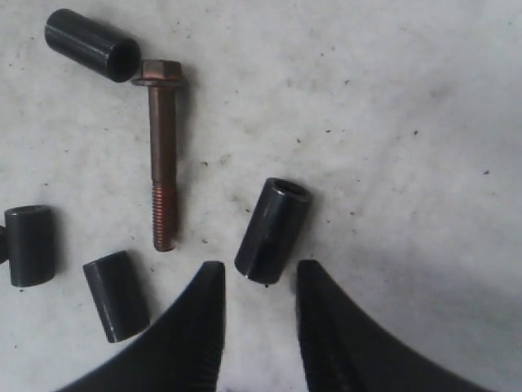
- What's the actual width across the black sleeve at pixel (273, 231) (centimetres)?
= 1.7
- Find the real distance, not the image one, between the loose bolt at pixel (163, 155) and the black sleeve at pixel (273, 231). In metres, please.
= 0.051
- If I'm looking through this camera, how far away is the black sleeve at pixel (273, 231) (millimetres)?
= 133
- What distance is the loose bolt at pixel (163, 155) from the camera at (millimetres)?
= 150
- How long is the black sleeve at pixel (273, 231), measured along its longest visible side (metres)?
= 0.037
